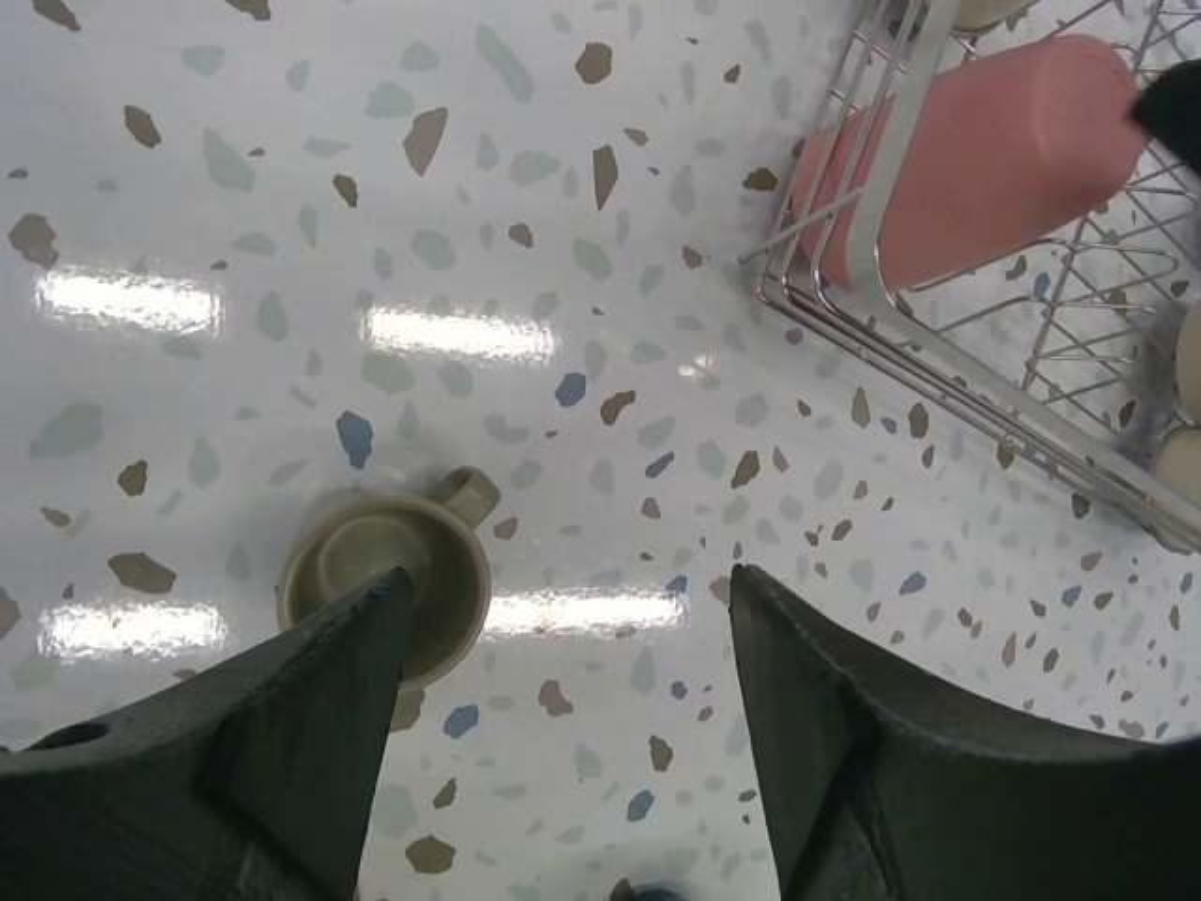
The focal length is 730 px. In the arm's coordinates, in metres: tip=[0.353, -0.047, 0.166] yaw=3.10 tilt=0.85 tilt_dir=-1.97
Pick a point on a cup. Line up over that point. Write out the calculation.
Cup: at (415, 534)
Where the gripper would land: (463, 507)
Offset right in the picture ≈ -0.011 m
Offset up in the picture ≈ -0.013 m
Picture right, in the arm's axes = (cos(yaw), sin(yaw)) = (cos(3.10), sin(3.10)) = (-0.999, 0.042)
Picture up, in the arm's axes = (-sin(yaw), cos(yaw)) = (-0.042, -0.999)
Move = offset right × picture right + offset up × picture up = -0.011 × (-0.999, 0.042) + (-0.013) × (-0.042, -0.999) = (0.012, 0.013) m
Goal = tip + move = (0.353, -0.047) + (0.012, 0.013) = (0.365, -0.034) m
Distance to move = √(0.012² + 0.013²) = 0.018 m
Lined up before the move (within 0.02 m)? 0.018 < 0.02, so yes
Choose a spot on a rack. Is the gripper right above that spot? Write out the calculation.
Rack: at (1061, 370)
Where the gripper would land: (463, 507)
Offset right in the picture ≈ 0.363 m
Offset up in the picture ≈ 0.058 m
Picture right, in the arm's axes = (cos(yaw), sin(yaw)) = (cos(3.10), sin(3.10)) = (-0.999, 0.042)
Picture up, in the arm's axes = (-sin(yaw), cos(yaw)) = (-0.042, -0.999)
Move = offset right × picture right + offset up × picture up = 0.363 × (-0.999, 0.042) + 0.058 × (-0.042, -0.999) = (-0.365, -0.043) m
Goal = tip + move = (0.353, -0.047) + (-0.365, -0.043) = (-0.012, -0.090) m
Distance to move = √((-0.365)² + (-0.043)²) = 0.368 m
Lined up (within 0.02 m)? 0.368 ≥ 0.02, so no
